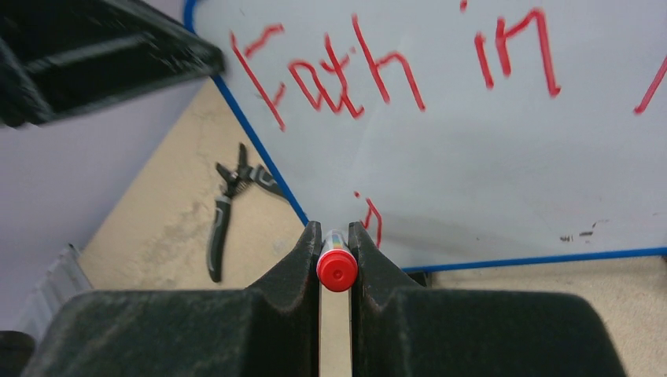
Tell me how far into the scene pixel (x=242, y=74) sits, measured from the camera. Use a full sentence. The depth of pixel (x=242, y=74) is 18.0 cm.
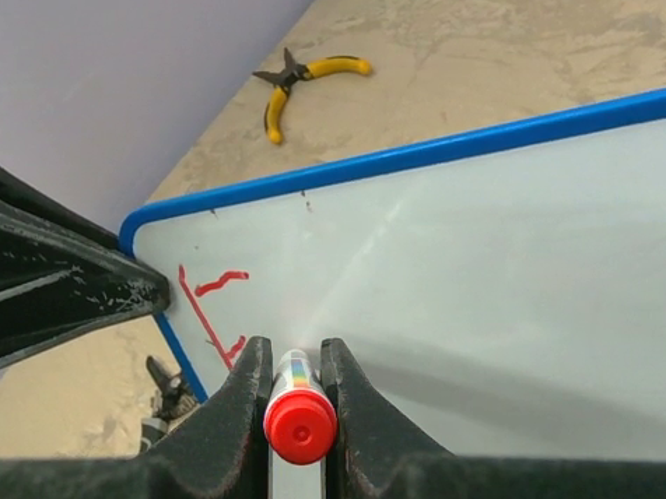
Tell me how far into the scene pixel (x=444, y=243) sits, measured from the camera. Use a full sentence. The depth of pixel (x=444, y=243) is 16.6 cm.
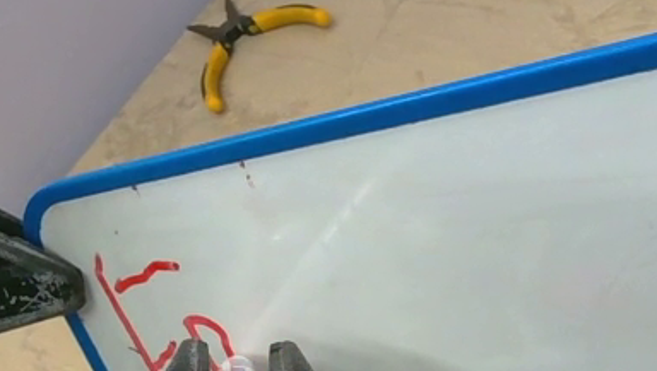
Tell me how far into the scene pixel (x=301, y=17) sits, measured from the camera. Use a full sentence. The depth of pixel (x=301, y=17) is 59.6 cm.
